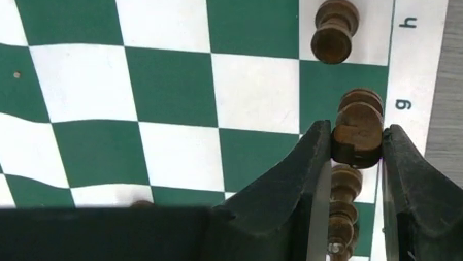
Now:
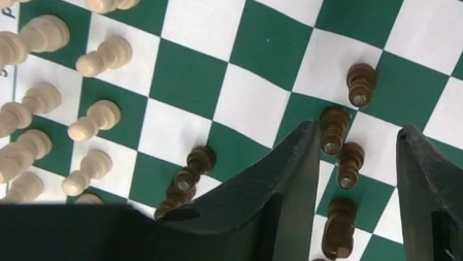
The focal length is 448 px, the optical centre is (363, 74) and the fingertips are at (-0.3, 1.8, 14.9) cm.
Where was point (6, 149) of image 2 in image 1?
out of view
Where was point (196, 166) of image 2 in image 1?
out of view
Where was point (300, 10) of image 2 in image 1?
[50, 176]
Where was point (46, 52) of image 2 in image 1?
out of view
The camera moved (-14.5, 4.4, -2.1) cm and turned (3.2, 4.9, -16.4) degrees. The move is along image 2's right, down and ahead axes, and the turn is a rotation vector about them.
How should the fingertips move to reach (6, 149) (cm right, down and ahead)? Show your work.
Same point in image 1: out of view, so can't triangulate
Depth by eye ≈ 23.9 cm
Right of the camera ≈ -19.3 cm
Down from the camera ≈ 4.0 cm
From the fingertips = (right, down, depth) − fingertips = (-19.3, 4.0, 23.9) − (-0.3, 1.8, 14.9) = (-19.0, 2.2, 9.0) cm
If I closed now, would that point be between the fingertips? no
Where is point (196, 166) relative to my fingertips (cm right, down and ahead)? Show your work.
Same point in image 1: out of view, so can't triangulate
Depth by eye ≈ 24.4 cm
Right of the camera = (x − centre x) × depth ÷ focal length = (196 − 363) × 24.4 ÷ 448 = -9.1 cm
Down from the camera = (y − centre y) × depth ÷ focal length = (166 − 74) × 24.4 ÷ 448 = 5.0 cm
From the fingertips = (right, down, depth) − fingertips = (-9.1, 5.0, 24.4) − (-0.3, 1.8, 14.9) = (-8.8, 3.2, 9.5) cm
If I closed now, would that point be between the fingertips? no
